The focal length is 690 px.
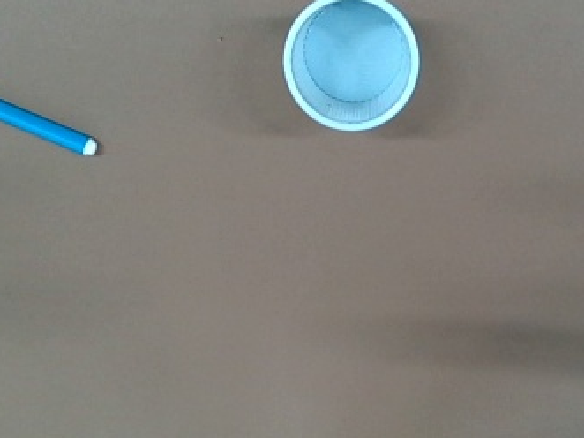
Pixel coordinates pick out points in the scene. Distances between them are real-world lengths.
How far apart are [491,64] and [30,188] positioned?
0.401m

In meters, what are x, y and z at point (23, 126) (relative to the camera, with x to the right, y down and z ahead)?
(-0.217, -0.074, 0.587)

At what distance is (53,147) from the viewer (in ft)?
1.969

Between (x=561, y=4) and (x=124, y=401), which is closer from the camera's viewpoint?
(x=561, y=4)

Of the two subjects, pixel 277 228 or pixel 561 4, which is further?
pixel 277 228

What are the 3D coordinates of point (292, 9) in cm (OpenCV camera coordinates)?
(0.1, -16.2, 54.7)

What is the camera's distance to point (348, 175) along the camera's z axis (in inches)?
22.94

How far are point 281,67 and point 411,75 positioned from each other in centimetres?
14.0

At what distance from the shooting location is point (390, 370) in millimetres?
637

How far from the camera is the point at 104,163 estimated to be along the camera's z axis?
1.969 feet

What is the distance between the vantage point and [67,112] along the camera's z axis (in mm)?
590

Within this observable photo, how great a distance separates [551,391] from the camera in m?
0.628

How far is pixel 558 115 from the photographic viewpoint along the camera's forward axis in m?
0.549

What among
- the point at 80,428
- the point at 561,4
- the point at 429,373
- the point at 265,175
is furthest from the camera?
the point at 80,428

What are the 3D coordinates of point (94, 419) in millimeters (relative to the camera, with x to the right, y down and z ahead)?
(-194, 199, 683)

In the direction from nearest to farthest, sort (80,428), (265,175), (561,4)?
(561,4)
(265,175)
(80,428)

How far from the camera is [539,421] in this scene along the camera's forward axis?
63.9 centimetres

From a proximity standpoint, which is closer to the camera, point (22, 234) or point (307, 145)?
point (307, 145)

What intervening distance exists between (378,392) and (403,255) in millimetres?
144

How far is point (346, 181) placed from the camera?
1.918 ft

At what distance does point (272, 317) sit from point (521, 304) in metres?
0.229

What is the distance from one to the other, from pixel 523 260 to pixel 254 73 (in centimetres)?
28.1

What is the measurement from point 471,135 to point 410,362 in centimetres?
22.1
